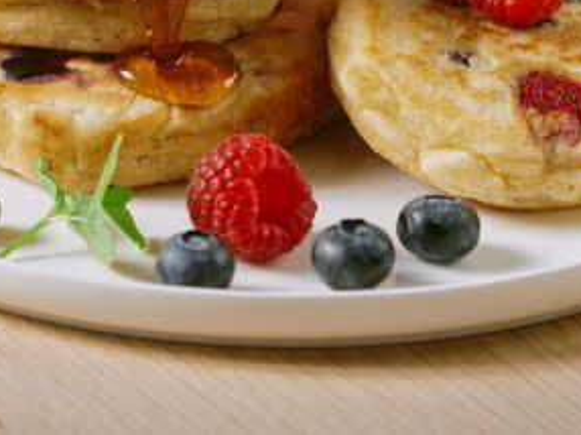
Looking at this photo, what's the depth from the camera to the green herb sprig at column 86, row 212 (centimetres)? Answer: 48.8 cm
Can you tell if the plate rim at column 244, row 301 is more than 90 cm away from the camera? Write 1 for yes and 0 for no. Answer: 0
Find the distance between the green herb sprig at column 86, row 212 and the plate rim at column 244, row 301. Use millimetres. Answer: 41 mm
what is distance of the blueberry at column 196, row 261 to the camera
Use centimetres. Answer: 47.4 cm
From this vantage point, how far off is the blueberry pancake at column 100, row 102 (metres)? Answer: 0.512 m
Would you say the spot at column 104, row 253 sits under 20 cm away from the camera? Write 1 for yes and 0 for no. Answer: 0
